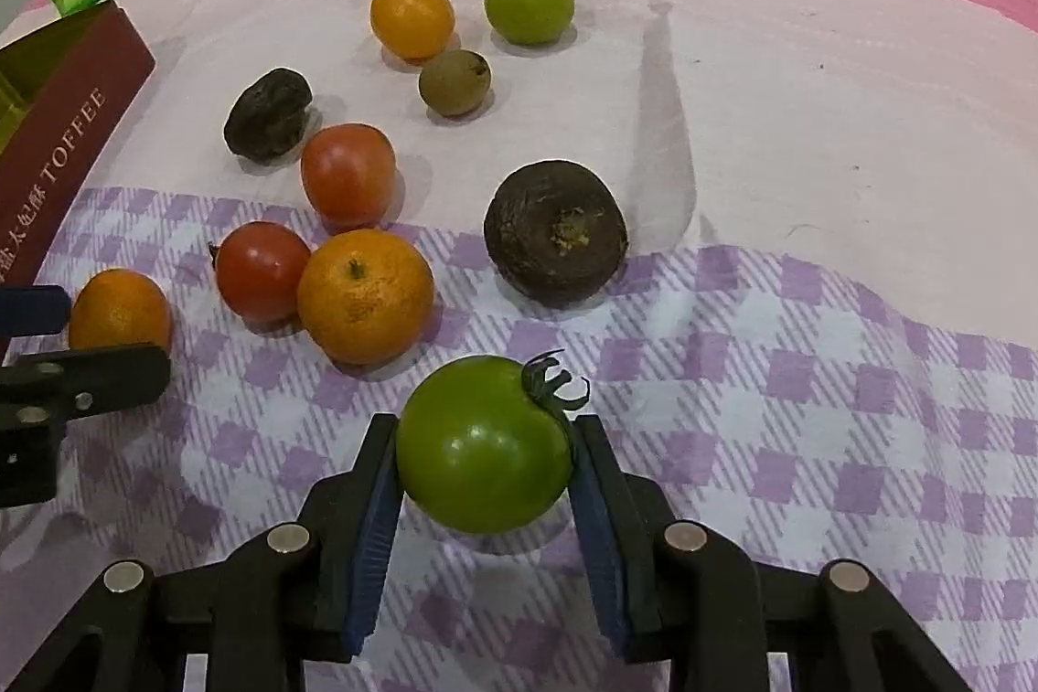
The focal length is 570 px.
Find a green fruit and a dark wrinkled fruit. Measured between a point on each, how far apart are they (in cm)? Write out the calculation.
Green fruit: at (454, 79), depth ~ 19.4 cm
Dark wrinkled fruit: at (557, 239), depth ~ 14.7 cm
Offset in the image plane ~ 6.9 cm
Depth offset = 19.4 - 14.7 = 4.7 cm
Total distance = sqrt(offset in the image plane**2 + depth offset**2) = sqrt(6.9**2 + 4.7**2) = 8.3 cm
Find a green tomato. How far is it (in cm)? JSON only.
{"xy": [480, 454], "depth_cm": 9.9}
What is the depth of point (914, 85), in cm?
19.1
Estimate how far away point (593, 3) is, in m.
0.236
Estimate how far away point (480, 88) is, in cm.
19.8
